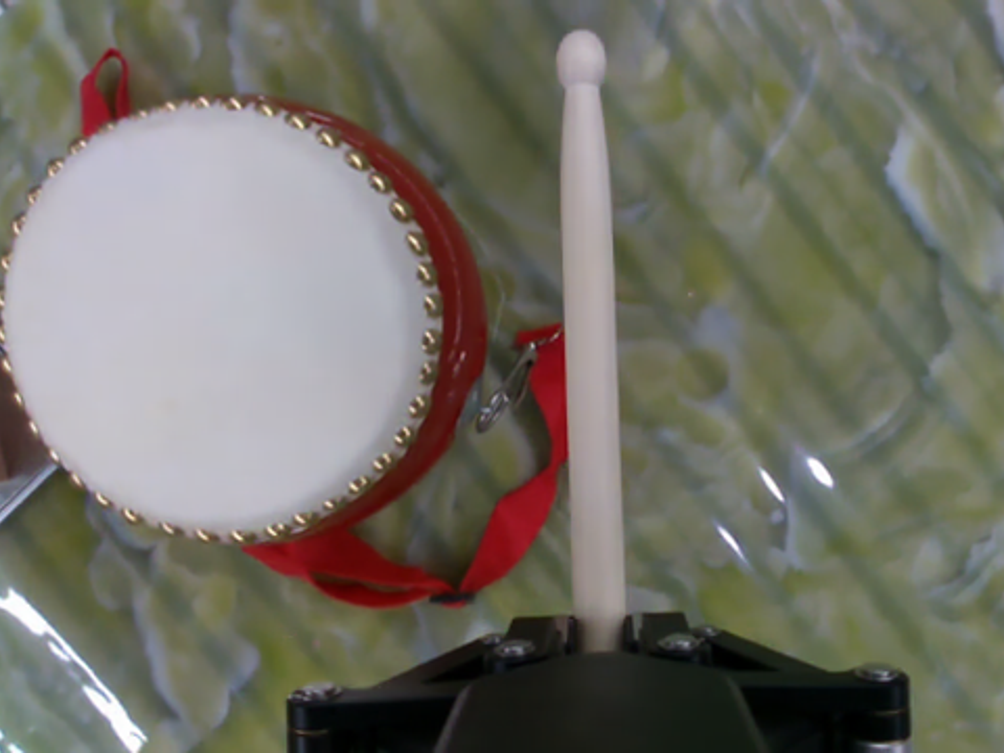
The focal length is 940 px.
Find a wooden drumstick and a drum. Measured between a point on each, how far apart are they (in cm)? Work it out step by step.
Wooden drumstick: pixel (603, 576), depth: about 17.1 cm
Drum: pixel (241, 300), depth: about 34.7 cm
Difference in the image plane: about 14.8 cm
Depth difference = 34.7 - 17.1 = 17.6 cm
Straight-line distance = sqrt(difference in the image plane^2 + depth difference^2) = sqrt(14.8^2 + 17.6^2) = 23.0 cm
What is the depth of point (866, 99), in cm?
45.1
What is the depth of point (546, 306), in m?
0.46
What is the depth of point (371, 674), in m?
0.47
